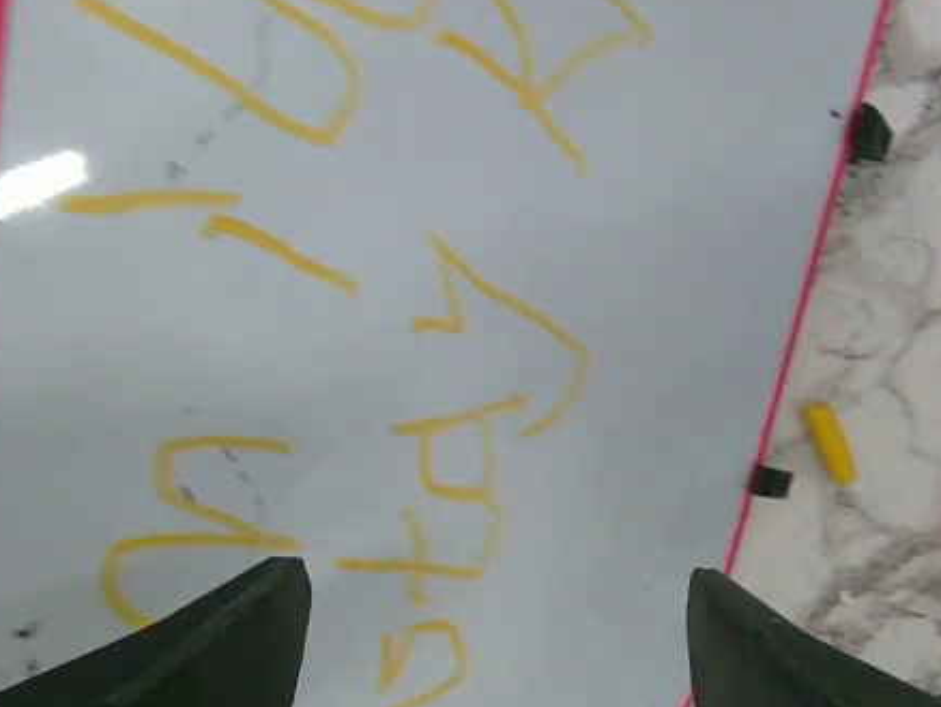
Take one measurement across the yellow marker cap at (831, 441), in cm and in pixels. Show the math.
True size ≈ 4.1 cm
Endpoints: (814, 405), (849, 481)
Apparent size = sqrt((849 - 814)^2 + (481 - 405)^2) = 84 px
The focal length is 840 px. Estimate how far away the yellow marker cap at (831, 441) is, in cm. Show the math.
Distance = focal length * true size / apparent size = 840 * 4.1 / 84 = 41.0 cm
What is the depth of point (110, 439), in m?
0.19
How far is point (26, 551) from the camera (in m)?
0.19
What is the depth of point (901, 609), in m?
0.43
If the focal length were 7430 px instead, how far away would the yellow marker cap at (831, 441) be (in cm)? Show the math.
Distance = focal length * true size / apparent size = 7430 * 4.1 / 84 = 362.7 cm
